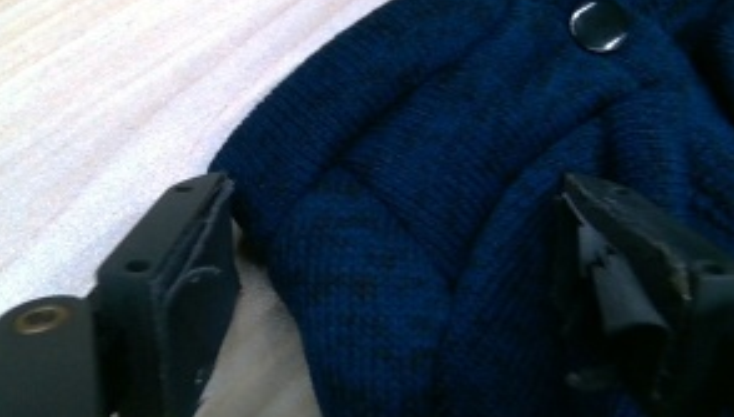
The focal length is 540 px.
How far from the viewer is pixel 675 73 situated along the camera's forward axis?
10.1 centimetres

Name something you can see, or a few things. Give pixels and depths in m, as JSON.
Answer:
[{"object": "knit", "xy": [405, 260], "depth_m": 0.084}, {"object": "dark snap button", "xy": [600, 23], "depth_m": 0.103}]

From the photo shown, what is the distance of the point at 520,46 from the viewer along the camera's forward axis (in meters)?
0.11

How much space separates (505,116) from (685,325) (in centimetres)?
4.4

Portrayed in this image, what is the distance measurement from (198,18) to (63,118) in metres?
0.04

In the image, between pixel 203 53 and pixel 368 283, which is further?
pixel 203 53

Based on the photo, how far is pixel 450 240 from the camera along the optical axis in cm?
8.7

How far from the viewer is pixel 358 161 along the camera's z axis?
89 millimetres

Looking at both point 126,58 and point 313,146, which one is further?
point 126,58

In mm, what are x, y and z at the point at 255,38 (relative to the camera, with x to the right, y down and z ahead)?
(-26, -40, 126)

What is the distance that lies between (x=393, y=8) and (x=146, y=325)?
6.9 cm

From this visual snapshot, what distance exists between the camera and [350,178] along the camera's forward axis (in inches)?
3.48

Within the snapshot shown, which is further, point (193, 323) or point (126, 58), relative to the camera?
point (126, 58)

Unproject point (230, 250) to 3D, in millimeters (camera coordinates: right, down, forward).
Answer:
(-22, 7, 89)

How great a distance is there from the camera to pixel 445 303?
83mm

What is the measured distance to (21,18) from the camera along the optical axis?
119 mm

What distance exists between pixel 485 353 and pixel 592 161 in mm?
39

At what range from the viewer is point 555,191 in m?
0.09
